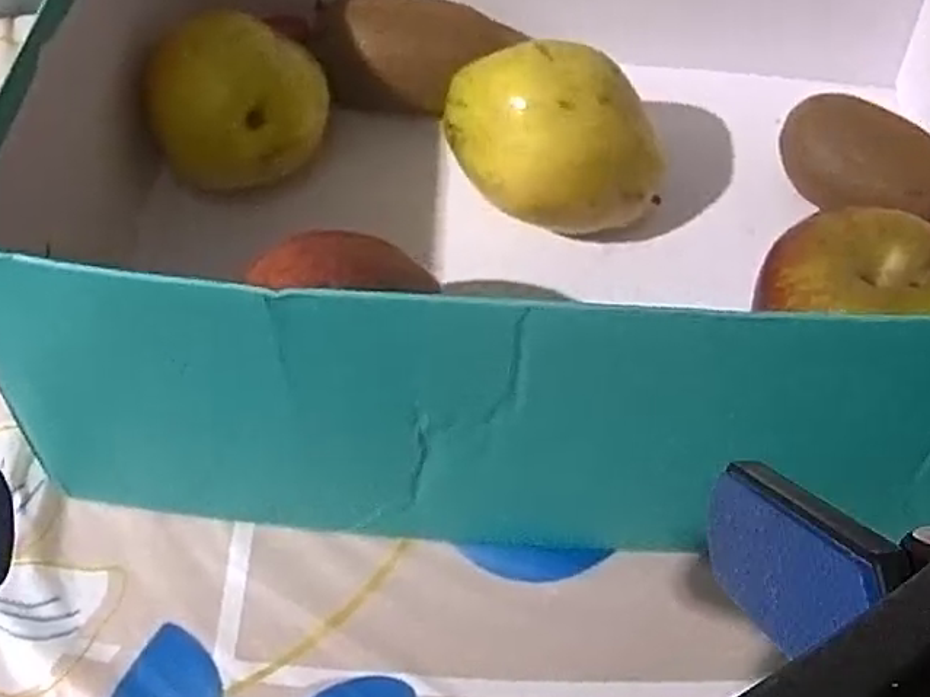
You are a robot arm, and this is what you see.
### Which is the closer of the two, the teal box located at <575, 399> or the yellow pear located at <543, 122>?
the teal box

### How far back from the lens is the red apple located at <866, 261>? Round it.
about 11 inches

### What's the spatial distance between the red apple located at <866, 261> and the yellow pear located at <543, 122>? Round it.
about 4 inches

### Determine the physical width of the yellow pear located at <543, 122>. Round it.
about 2 inches

